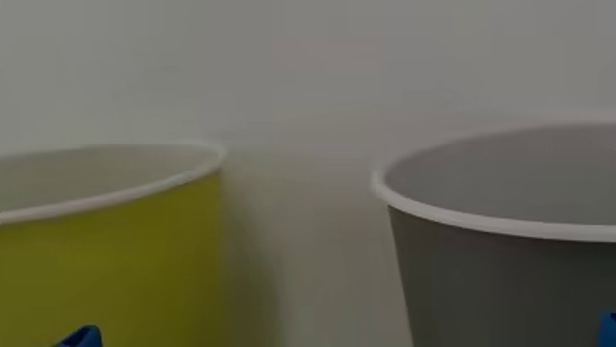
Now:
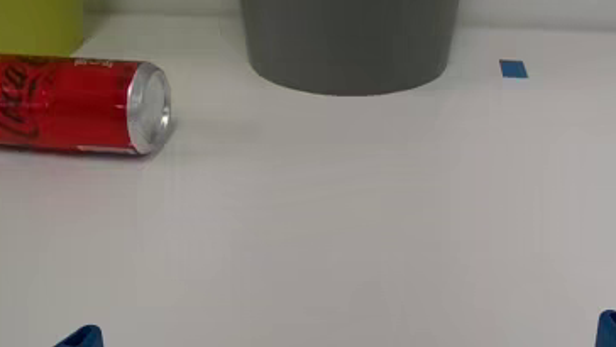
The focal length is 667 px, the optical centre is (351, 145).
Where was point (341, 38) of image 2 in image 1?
out of view
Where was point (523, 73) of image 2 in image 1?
out of view
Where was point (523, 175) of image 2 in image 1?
out of view
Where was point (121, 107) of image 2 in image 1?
out of view
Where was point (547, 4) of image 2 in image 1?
out of view
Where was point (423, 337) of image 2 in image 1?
out of view
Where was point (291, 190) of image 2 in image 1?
out of view
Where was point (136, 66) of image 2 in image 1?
out of view
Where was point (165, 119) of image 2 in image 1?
out of view
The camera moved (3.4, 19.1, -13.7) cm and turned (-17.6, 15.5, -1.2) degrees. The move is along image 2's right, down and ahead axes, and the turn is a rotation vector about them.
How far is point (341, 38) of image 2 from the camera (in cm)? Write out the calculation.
In image 1: out of view, so can't triangulate
Depth by eye ≈ 44.4 cm
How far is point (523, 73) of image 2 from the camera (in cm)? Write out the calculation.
In image 1: out of view, so can't triangulate
Depth by eye ≈ 51.3 cm
